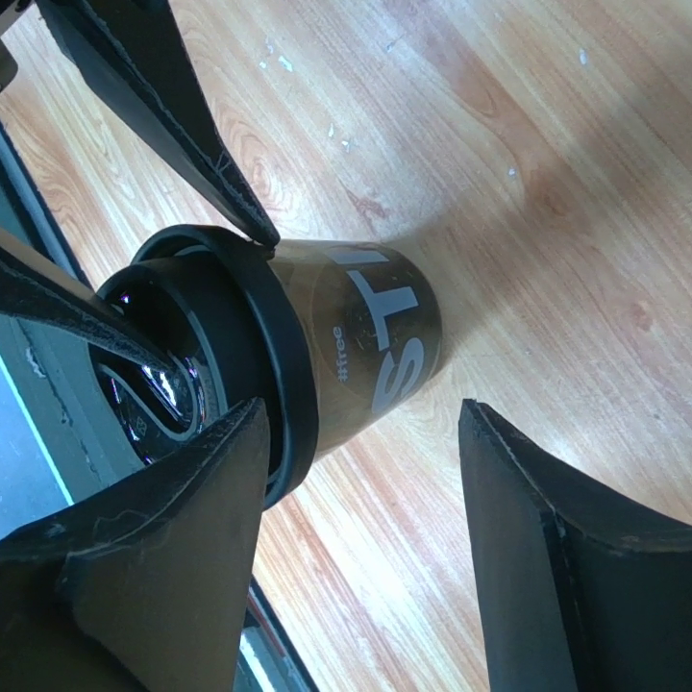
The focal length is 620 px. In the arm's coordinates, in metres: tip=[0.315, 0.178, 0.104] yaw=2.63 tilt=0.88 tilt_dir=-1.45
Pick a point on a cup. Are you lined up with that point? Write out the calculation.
Cup: at (362, 346)
Where the gripper would land if lowered vertically: (515, 346)
Error right in the image: about -0.024 m
Error up in the image: about 0.007 m
Image right, in the arm's axes = (cos(yaw), sin(yaw)) = (cos(2.63), sin(2.63)) = (-0.872, 0.490)
Image up, in the arm's axes = (-sin(yaw), cos(yaw)) = (-0.490, -0.872)
Move = error right * image right + error up * image up = -0.024 * (-0.872, 0.490) + 0.007 * (-0.490, -0.872) = (0.017, -0.018) m
New position = tip + move = (0.315, 0.178) + (0.017, -0.018) = (0.332, 0.160) m
Distance to move = sqrt(0.017^2 + (-0.018)^2) = 0.025 m
Lined up (within 0.02 m)? 0.025 >= 0.02, so no
